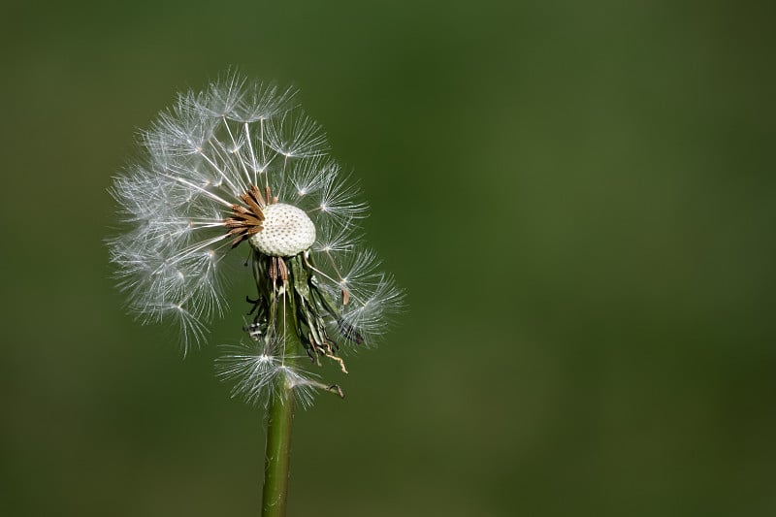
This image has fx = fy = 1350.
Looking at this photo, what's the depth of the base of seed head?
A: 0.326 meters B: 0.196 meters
B
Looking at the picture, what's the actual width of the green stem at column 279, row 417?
0.004 meters.
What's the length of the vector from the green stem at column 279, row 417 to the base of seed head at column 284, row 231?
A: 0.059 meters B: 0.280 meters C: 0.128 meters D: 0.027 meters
D
